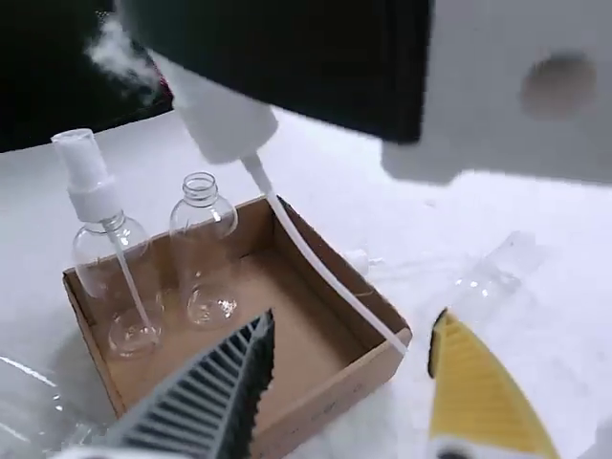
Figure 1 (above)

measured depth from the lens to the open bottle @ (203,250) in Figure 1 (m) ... 0.32
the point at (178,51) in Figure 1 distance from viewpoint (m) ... 0.09
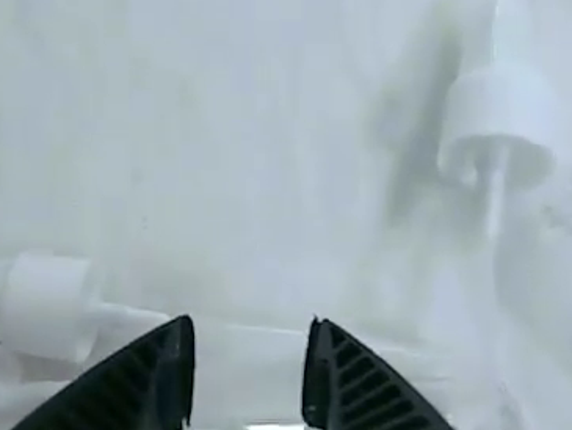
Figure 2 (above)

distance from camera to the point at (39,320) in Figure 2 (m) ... 0.16
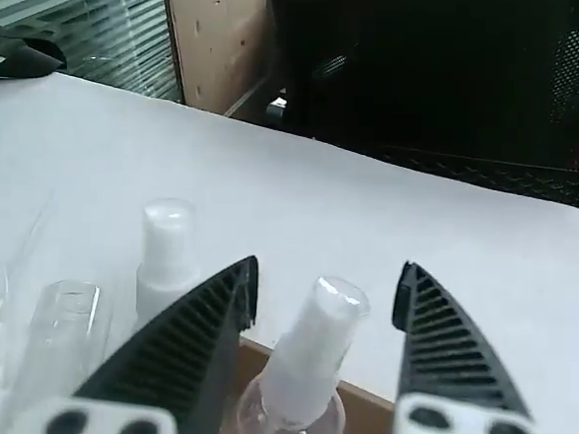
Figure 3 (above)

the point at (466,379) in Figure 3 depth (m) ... 0.09
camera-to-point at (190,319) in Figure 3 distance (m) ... 0.11
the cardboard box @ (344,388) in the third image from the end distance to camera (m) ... 0.29
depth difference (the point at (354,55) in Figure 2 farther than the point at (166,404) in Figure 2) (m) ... 0.06
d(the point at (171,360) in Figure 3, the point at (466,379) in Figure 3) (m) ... 0.06
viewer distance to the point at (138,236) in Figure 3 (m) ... 0.42
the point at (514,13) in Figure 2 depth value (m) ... 0.19
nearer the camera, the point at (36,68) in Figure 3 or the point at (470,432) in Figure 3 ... point at (470,432) in Figure 3
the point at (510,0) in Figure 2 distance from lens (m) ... 0.19
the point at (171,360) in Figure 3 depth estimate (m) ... 0.09
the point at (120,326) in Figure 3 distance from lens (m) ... 0.34
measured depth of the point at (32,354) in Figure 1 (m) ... 0.36
